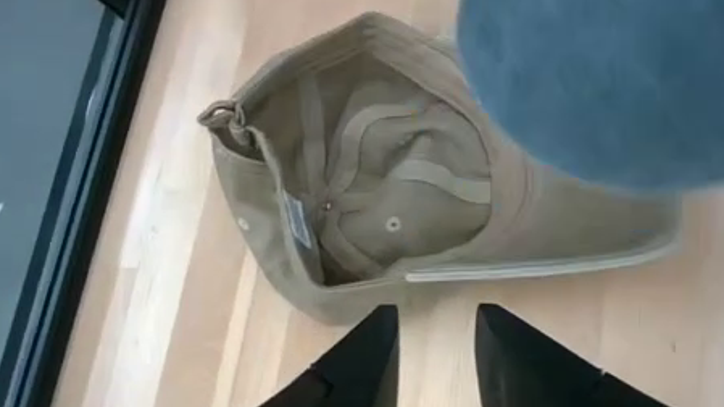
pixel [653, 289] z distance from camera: 0.268 m
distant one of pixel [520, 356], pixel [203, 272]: Pixel [203, 272]
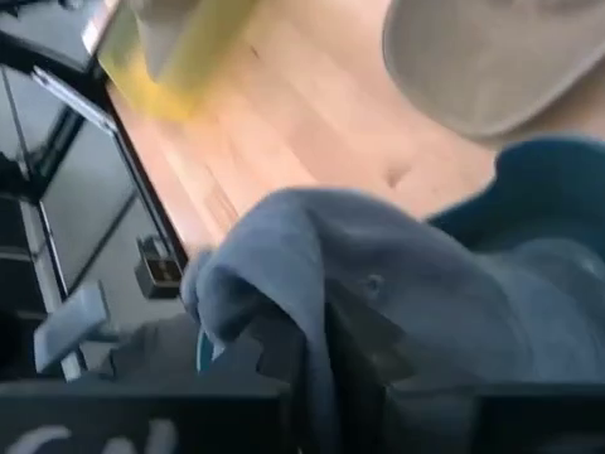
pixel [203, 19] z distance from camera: 0.470 m
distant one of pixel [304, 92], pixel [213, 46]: Pixel [213, 46]
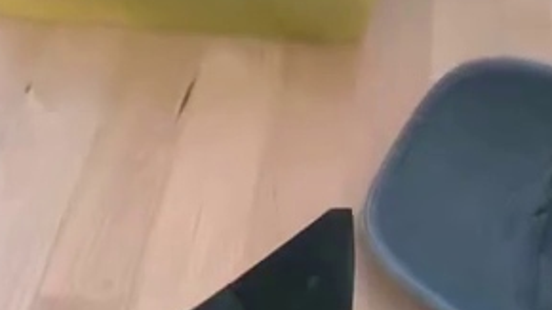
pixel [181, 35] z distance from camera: 0.401 m
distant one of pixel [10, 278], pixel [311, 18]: Pixel [311, 18]
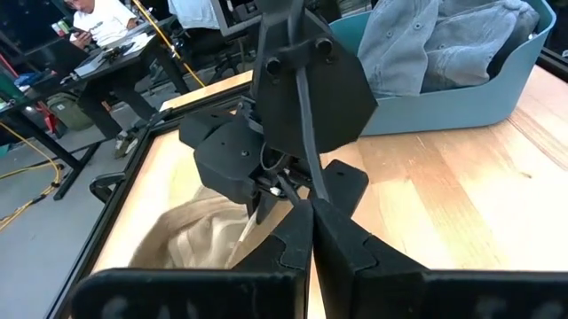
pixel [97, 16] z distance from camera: 2.271 m
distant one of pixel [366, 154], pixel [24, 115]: Pixel [24, 115]
